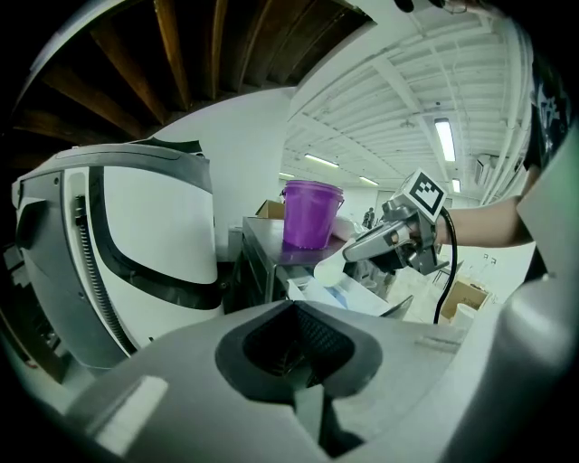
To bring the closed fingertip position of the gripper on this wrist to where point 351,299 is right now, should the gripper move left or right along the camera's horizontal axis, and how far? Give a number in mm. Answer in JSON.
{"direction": "right", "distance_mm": 117}

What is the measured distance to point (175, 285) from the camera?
27.1 centimetres

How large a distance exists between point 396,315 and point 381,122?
9.325 feet

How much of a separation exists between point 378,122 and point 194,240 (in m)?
2.93

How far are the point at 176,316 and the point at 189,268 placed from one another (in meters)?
0.14

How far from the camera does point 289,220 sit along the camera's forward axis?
35.6 centimetres

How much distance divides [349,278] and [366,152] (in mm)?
3724

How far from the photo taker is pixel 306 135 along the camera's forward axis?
273.3 centimetres

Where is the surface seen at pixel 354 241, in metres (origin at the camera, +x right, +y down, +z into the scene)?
(0.109, 0.016, 0.222)

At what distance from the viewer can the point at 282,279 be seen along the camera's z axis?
0.26 metres

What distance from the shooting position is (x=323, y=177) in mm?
5185

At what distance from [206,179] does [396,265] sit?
0.51 metres

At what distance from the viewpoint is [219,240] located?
4.886 feet

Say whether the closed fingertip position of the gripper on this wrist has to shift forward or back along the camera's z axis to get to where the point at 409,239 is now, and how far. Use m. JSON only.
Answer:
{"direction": "forward", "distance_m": 0.061}

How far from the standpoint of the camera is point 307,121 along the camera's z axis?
216.4 centimetres

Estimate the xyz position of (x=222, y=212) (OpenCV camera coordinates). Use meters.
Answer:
(-0.764, -0.218, 1.417)

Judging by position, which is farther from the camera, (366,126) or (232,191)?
(366,126)

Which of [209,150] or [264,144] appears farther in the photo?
[264,144]

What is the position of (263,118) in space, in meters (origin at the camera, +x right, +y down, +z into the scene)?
(-0.315, -1.320, 1.300)

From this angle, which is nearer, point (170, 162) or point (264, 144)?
point (170, 162)

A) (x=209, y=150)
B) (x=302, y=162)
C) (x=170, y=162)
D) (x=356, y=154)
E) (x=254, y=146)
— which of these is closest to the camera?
(x=170, y=162)

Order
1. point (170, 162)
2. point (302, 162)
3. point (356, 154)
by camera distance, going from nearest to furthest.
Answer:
point (170, 162), point (356, 154), point (302, 162)

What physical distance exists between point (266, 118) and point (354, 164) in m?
3.40

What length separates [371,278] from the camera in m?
0.36

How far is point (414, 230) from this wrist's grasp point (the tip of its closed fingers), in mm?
198

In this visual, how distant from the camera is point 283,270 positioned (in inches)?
9.77

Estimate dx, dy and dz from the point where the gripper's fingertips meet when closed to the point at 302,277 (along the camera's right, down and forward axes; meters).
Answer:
(0.017, 0.042, 0.172)
